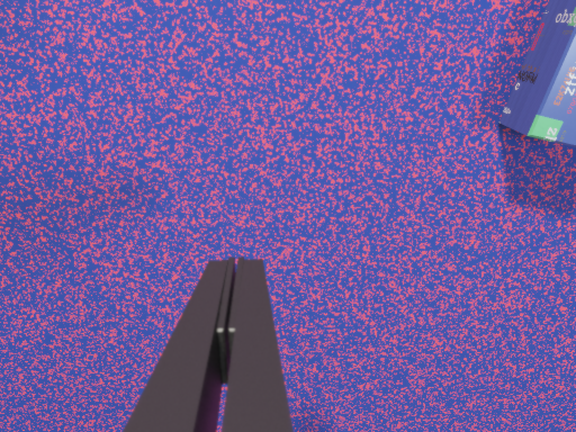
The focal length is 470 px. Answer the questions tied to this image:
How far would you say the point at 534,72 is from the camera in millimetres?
161

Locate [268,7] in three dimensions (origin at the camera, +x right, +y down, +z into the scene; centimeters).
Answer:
(-0.7, -7.2, 16.1)

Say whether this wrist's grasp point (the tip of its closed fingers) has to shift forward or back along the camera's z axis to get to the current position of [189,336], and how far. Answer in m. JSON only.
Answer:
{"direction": "back", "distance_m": 0.033}

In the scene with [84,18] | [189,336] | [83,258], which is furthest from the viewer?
[83,258]

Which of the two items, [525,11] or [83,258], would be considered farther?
[83,258]

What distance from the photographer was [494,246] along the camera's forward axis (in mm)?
200

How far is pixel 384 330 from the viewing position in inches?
8.47

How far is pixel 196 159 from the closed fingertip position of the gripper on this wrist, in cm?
8.0

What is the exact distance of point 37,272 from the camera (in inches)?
7.81

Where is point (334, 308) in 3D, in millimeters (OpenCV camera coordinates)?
(21, 42, 210)

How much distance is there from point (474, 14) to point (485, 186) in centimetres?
6.6

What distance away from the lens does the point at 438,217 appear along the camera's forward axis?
0.194 metres

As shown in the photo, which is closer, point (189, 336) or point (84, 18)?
point (189, 336)

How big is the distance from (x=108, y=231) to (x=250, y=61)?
90 mm

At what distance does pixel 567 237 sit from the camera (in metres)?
0.199

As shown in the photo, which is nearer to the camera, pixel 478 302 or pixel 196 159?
pixel 196 159

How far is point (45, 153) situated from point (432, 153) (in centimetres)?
14.9

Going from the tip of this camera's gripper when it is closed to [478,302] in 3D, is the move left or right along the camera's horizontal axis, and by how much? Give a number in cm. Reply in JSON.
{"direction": "right", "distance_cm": 9.8}

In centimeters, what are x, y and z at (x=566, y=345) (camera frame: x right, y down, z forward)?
(13.2, 6.2, 22.2)

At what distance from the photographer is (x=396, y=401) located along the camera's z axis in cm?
23.2

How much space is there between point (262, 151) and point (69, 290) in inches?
4.13

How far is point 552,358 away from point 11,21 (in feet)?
0.878

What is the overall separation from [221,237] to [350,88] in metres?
0.079

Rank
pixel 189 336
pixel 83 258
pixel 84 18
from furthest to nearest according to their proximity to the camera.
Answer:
pixel 83 258, pixel 84 18, pixel 189 336

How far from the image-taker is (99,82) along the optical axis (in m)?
0.169

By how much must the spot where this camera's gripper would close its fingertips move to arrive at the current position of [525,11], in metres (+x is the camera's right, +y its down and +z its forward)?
(0.096, -0.087, 0.049)

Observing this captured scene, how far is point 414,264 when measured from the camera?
0.663 ft
